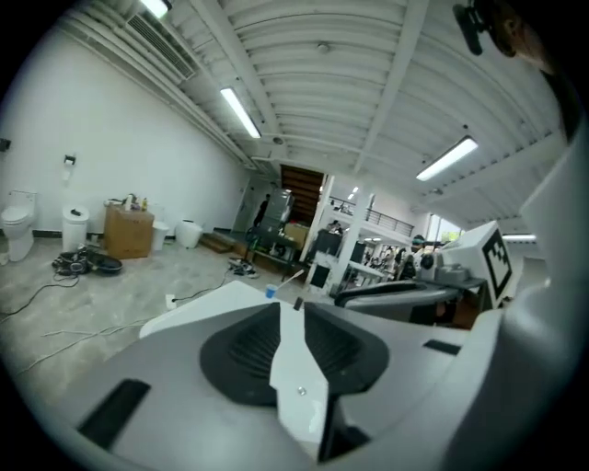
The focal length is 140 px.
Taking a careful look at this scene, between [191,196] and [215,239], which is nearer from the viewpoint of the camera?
[191,196]

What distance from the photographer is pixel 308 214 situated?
15.376 feet

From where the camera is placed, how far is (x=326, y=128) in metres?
1.952

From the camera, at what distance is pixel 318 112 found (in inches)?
65.24

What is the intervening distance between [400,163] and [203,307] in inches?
129.04

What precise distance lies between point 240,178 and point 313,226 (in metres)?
2.833

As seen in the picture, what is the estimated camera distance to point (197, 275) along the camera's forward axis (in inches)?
67.40

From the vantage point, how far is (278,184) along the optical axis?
5.074 meters

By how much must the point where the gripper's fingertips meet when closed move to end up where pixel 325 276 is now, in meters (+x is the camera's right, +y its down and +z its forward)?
(0.618, 0.727, 2.399)

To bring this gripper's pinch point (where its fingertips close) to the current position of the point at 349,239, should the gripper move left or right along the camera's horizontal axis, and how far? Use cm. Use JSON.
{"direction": "right", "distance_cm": 122.5}

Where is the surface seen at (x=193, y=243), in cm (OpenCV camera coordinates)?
(-206.7, 17.2, 255.5)

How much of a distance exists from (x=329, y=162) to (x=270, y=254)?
2.492 m

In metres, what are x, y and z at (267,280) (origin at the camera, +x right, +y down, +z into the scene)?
(-0.470, 0.858, 2.539)

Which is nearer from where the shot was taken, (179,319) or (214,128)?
(179,319)

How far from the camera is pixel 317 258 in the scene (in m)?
2.549

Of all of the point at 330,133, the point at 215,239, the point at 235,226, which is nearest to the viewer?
the point at 330,133

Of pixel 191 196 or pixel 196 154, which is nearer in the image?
pixel 196 154

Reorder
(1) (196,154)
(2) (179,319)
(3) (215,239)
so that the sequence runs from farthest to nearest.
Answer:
(3) (215,239), (1) (196,154), (2) (179,319)

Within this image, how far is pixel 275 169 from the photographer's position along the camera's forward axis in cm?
388.6

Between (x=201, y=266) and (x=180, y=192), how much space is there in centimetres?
166.0

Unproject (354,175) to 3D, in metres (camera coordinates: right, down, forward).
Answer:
(1.406, -1.348, 2.809)

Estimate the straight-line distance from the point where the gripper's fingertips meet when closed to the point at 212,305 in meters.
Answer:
0.761

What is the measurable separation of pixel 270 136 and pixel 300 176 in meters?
1.395

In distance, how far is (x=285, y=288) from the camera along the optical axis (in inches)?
95.28

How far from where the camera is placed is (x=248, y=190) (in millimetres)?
4842

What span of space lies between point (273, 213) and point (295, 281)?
5.680 feet

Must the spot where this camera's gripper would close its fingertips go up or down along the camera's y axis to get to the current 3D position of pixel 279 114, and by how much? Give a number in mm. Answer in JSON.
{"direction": "up", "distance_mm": 2117}
